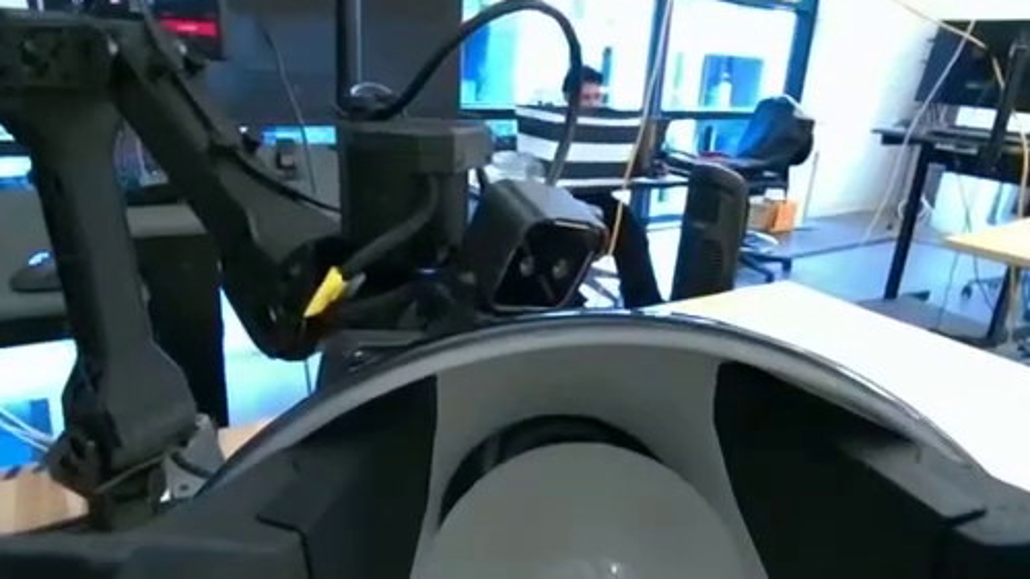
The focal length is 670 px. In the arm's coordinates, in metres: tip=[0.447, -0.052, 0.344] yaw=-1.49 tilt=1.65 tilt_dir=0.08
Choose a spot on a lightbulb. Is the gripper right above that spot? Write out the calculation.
Lightbulb: pixel (569, 542)
Where the gripper would land: (582, 401)
Offset right in the image ≈ -0.002 m
Offset up in the image ≈ -0.008 m
Image right, in the arm's axes = (cos(yaw), sin(yaw)) = (cos(-1.49), sin(-1.49)) = (0.081, -0.997)
Image up, in the arm's axes = (-sin(yaw), cos(yaw)) = (0.997, 0.081)
Move = offset right · image right + offset up · image up = -0.002 · (0.081, -0.997) + (-0.008) · (0.997, 0.081) = (-0.008, 0.001) m
Goal = tip + move = (0.447, -0.052) + (-0.008, 0.001) = (0.439, -0.051) m
Distance to move = √((-0.008)² + 0.001²) = 0.008 m
Lined up (within 0.02 m)? 0.008 < 0.02, so yes
